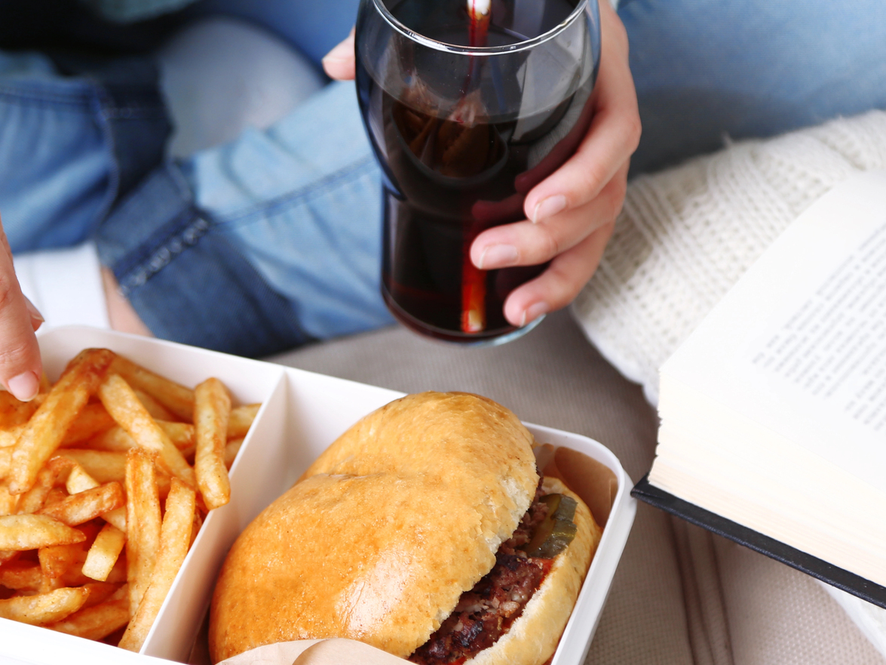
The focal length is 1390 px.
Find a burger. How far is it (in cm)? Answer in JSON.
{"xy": [417, 545], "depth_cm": 37.6}
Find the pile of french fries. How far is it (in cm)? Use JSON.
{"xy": [82, 494], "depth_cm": 41.2}
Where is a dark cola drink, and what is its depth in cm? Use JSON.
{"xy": [465, 130], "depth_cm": 38.7}
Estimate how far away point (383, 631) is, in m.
0.371
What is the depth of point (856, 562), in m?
0.403
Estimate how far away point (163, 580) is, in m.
0.399
